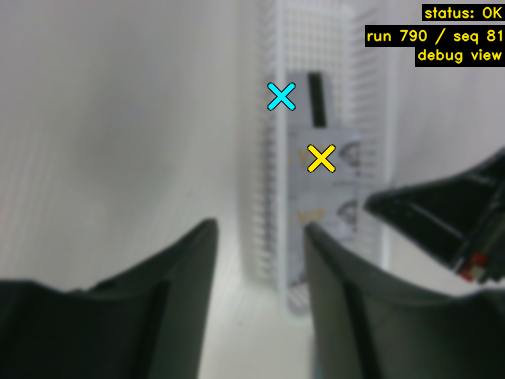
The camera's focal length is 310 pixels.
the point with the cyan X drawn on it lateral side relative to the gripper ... right
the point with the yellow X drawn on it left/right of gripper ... right
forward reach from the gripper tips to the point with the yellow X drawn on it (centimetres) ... 11
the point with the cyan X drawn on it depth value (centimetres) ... 21
